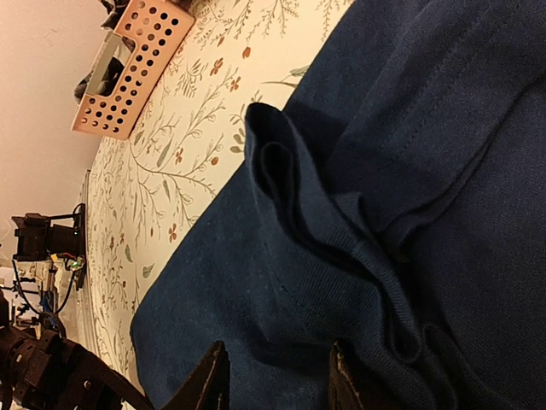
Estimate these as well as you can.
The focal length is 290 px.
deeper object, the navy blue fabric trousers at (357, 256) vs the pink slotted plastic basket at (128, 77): the pink slotted plastic basket
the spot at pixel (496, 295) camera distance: 6 cm
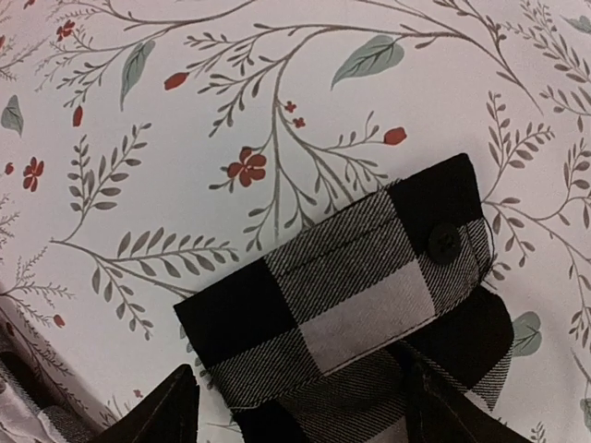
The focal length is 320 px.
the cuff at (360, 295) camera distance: 9 cm
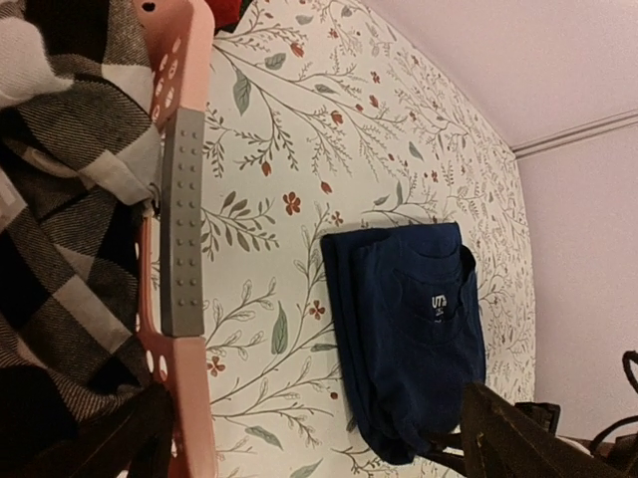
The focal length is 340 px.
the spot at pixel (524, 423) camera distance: 6 cm
